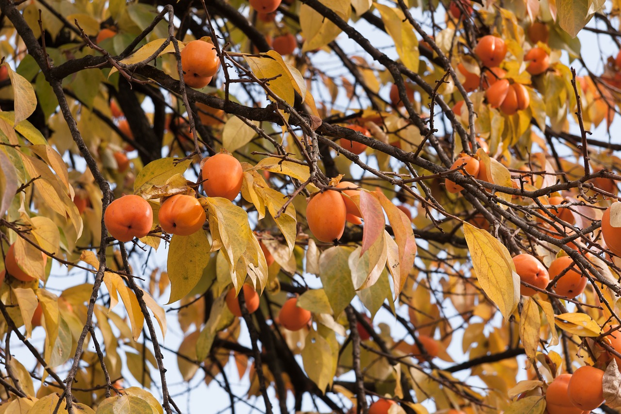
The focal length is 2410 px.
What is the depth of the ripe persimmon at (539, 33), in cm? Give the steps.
Edges: (536, 21), (536, 42)
True size ~ 3.7 cm
Apparent size = 42 - 21 = 21 px
Depth = focal length * true size / apparent size = 2410 * 3.7 / 21 = 424.6 cm
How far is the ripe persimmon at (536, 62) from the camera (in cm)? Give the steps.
Edges: (536, 46), (536, 75)
True size ~ 4.3 cm
Apparent size = 75 - 46 = 29 px
Depth = focal length * true size / apparent size = 2410 * 4.3 / 29 = 357.3 cm
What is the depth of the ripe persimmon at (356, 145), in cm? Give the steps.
Edges: (362, 126), (349, 151)
True size ~ 4.1 cm
Apparent size = sqrt((362 - 349)**2 + (151 - 126)**2) = 28 px
Depth = focal length * true size / apparent size = 2410 * 4.1 / 28 = 352.9 cm
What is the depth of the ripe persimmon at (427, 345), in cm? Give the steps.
Edges: (411, 350), (440, 350)
True size ~ 5.4 cm
Apparent size = 440 - 411 = 29 px
Depth = focal length * true size / apparent size = 2410 * 5.4 / 29 = 448.8 cm
